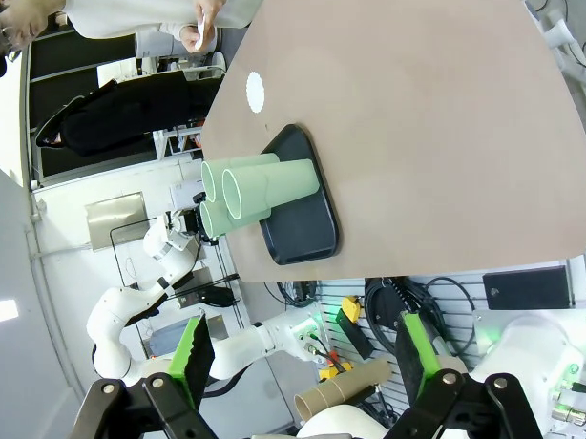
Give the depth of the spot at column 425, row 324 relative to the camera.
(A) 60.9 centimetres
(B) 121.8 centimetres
(A) 60.9 centimetres
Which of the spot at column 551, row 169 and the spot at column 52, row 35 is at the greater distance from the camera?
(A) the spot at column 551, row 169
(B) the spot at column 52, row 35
(B) the spot at column 52, row 35
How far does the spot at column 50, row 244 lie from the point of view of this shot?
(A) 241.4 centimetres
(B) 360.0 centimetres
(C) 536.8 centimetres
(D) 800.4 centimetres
(B) 360.0 centimetres
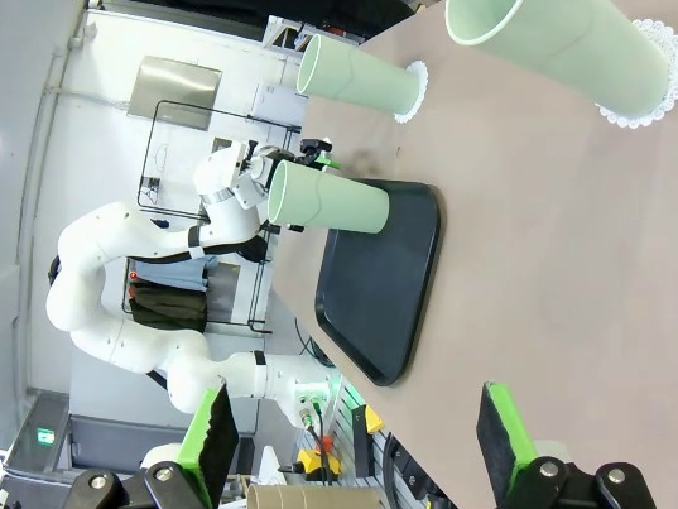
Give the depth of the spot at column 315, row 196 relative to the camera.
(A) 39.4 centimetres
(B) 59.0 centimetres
(B) 59.0 centimetres
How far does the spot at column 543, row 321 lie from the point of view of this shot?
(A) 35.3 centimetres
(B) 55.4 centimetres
(A) 35.3 centimetres
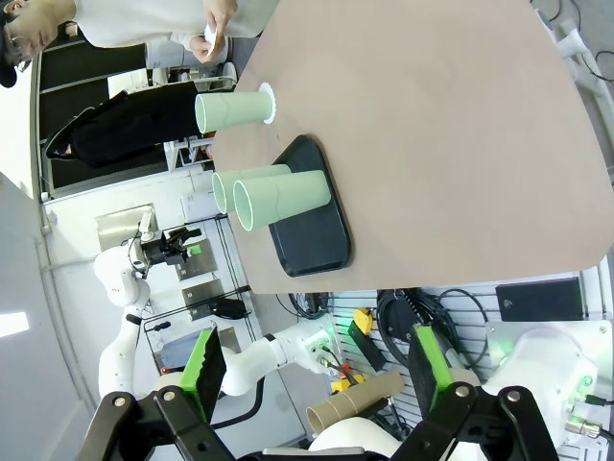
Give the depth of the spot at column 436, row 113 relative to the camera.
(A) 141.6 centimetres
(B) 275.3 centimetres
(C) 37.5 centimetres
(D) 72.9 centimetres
(C) 37.5 centimetres
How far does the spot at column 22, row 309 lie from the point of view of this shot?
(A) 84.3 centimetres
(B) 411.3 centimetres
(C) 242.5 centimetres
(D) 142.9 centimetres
(C) 242.5 centimetres
